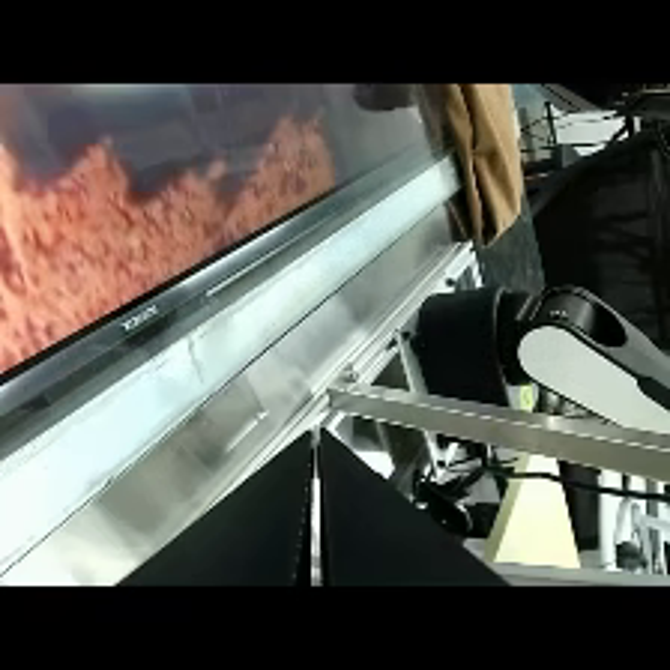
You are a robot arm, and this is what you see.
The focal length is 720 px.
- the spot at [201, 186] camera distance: 45.3 centimetres
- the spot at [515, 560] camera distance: 71.7 centimetres
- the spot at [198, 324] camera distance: 41.7 centimetres
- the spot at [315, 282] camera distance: 52.8 centimetres
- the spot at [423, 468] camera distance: 62.0 centimetres
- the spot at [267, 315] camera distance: 47.2 centimetres
